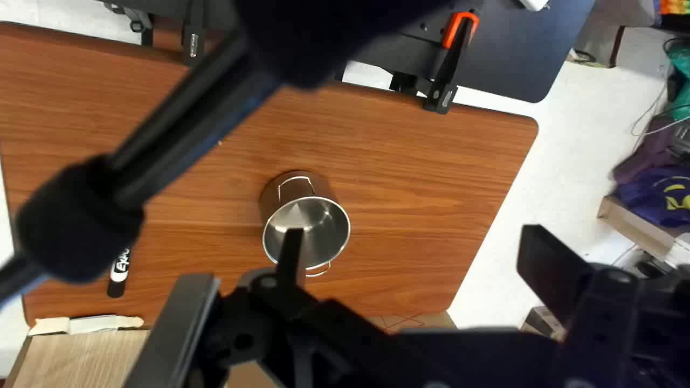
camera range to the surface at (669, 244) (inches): 60.7
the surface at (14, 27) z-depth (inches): 12.3
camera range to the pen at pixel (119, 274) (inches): 17.0
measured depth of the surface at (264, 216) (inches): 16.6
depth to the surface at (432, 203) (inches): 20.8
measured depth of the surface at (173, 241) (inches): 17.7
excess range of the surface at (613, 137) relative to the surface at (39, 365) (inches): 44.1
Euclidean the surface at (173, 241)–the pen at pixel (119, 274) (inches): 2.5
